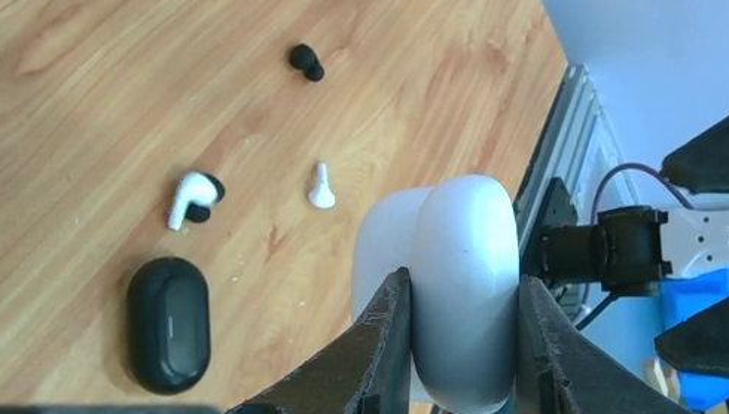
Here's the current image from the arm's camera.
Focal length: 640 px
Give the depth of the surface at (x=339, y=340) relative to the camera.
Roughly 103 mm.
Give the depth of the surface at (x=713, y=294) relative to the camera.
Roughly 936 mm.
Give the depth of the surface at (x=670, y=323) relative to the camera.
Roughly 1000 mm.
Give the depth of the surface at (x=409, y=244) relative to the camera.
Roughly 148 mm.
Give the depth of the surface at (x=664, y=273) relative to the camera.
Roughly 558 mm.
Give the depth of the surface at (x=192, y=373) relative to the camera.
Roughly 333 mm.
